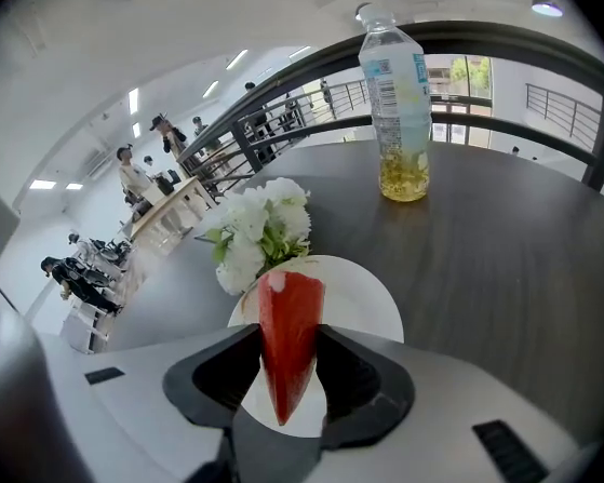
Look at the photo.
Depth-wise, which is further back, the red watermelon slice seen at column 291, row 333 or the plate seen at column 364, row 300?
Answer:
Looks like the plate.
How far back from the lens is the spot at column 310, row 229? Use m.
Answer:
It's about 0.216 meters away.
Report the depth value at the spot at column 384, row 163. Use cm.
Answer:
17.6 centimeters, roughly.
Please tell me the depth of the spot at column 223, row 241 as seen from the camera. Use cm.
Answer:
16.3 centimeters, roughly.
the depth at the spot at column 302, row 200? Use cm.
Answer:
About 20.8 centimeters.
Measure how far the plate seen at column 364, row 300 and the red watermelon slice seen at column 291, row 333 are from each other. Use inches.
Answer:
Around 2.9 inches.
